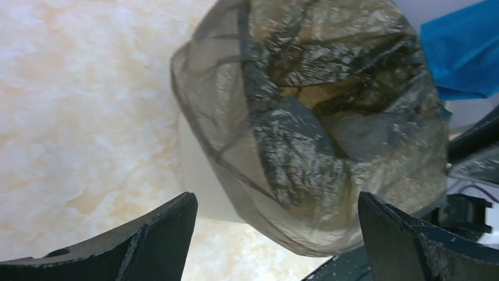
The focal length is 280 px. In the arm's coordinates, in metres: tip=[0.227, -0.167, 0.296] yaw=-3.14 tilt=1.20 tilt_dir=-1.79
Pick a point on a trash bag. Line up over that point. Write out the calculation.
Trash bag: pixel (308, 118)
Going straight down, the gripper lands at: (176, 219)
Error right in the picture ≈ 0.028 m
Error up in the picture ≈ 0.052 m
Picture right, in the arm's axes = (cos(yaw), sin(yaw)) = (cos(-3.14), sin(-3.14)) = (-1.000, -0.002)
Picture up, in the arm's axes = (-sin(yaw), cos(yaw)) = (0.002, -1.000)
Move = error right × picture right + error up × picture up = 0.028 × (-1.000, -0.002) + 0.052 × (0.002, -1.000) = (-0.028, -0.052) m
Target = tip + move = (0.227, -0.167) + (-0.028, -0.052) = (0.199, -0.219) m
Distance to move = √((-0.028)² + (-0.052)²) = 0.059 m
Lined up before moving (within 0.02 m)? 0.059 ≥ 0.02, so no
